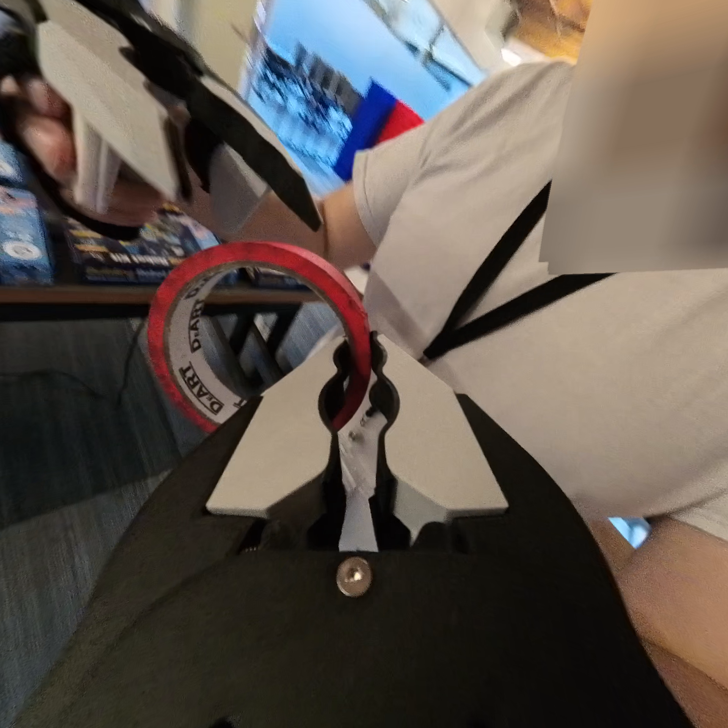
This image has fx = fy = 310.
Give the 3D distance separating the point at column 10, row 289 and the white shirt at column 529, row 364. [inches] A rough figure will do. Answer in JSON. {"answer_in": 33}
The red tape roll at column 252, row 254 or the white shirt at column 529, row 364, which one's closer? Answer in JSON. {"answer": "red tape roll"}
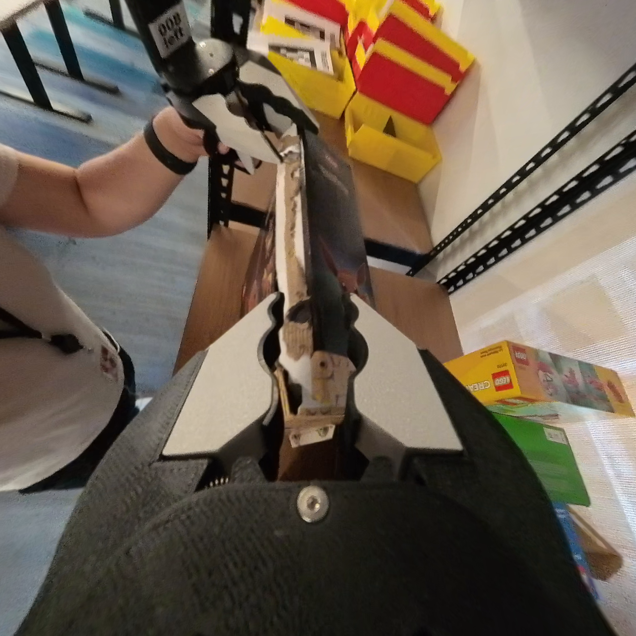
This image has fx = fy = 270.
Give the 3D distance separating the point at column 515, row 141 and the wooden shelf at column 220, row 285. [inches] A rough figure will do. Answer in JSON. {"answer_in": 29}
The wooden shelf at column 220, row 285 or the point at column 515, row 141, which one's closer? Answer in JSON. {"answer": "wooden shelf at column 220, row 285"}
